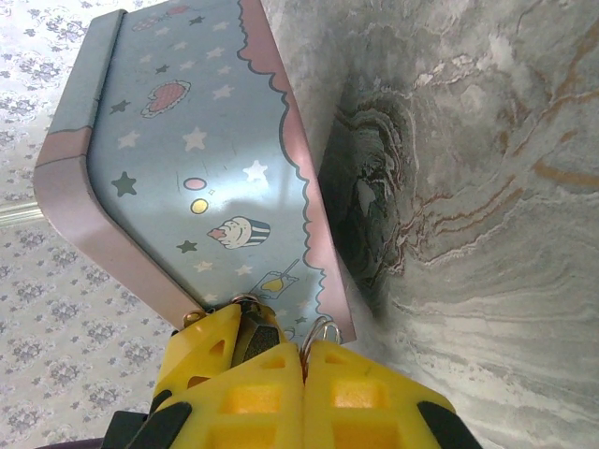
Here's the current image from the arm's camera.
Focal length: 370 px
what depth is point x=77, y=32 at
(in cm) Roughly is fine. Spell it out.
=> fifty-one centimetres
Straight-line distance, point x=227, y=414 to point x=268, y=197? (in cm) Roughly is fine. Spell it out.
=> six centimetres
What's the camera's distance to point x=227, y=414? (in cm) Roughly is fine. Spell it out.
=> six centimetres
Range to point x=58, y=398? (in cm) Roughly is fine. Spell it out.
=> sixty-three centimetres
